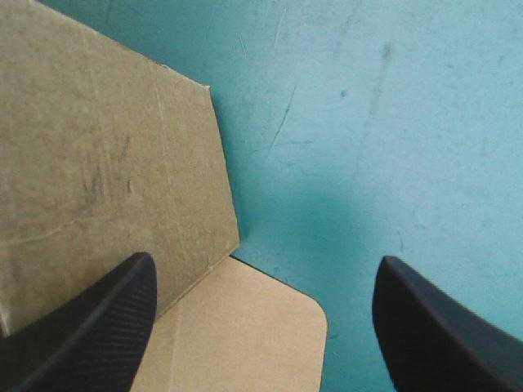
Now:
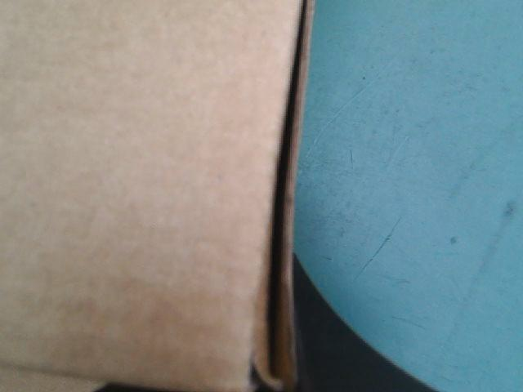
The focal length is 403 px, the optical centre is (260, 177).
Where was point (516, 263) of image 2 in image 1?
[400, 98]
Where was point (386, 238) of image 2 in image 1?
[287, 109]
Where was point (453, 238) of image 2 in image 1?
[343, 92]
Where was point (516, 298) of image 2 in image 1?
[405, 128]
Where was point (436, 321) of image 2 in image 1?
[341, 167]
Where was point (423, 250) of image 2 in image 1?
[320, 110]
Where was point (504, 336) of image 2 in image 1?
[399, 163]
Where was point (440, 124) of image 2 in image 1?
out of view
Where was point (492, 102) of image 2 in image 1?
out of view
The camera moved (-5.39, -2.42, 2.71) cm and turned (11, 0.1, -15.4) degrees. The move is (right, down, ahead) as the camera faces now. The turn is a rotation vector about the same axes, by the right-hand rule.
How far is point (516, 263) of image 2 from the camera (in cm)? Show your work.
In image 1: (400, 98)
Lens distortion: small
With the camera's turn undone = (400, 98) rotated by (-11, -0.1, 15.4) degrees = (403, 215)
Shift in x = 403 − 516 = -113 px
Pixels from centre = 403 − 260 = 143 px
Depth = (focal length × move right − pixels from centre × move ahead) ÷ shift = (403 × (-5.39) − 143 × 2.71) ÷ (-113) = (-2172.17 − 387.53) ÷ (-113) = -2559.7 ÷ (-113) = 22.7 cm
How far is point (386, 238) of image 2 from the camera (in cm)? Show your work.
In image 1: (287, 109)
Lens distortion: small
With the camera's turn undone = (287, 109) rotated by (-11, -0.1, 15.4) degrees = (293, 195)
Shift in x = 293 − 386 = -93 px
Pixels from centre = 293 − 260 = 33 px
Depth = (focal length × move right − pixels from centre × move ahead) ÷ shift = (403 × (-5.39) − 33 × 2.71) ÷ (-93) = (-2172.17 − 89.43) ÷ (-93) = -2261.6 ÷ (-93) = 24.3 cm
